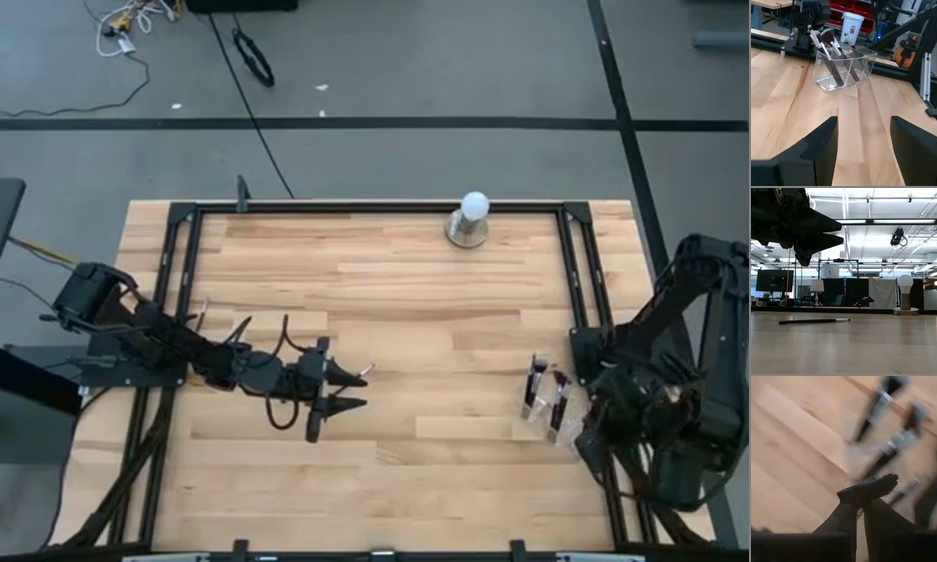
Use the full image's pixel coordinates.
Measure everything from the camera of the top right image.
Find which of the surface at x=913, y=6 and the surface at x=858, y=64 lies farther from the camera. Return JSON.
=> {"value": "surface at x=913, y=6"}
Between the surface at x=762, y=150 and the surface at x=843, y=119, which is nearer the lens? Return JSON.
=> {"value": "surface at x=762, y=150"}
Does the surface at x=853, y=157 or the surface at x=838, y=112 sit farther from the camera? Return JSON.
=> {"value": "surface at x=838, y=112"}
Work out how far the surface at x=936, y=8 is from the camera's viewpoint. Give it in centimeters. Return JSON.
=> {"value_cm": 48.8}
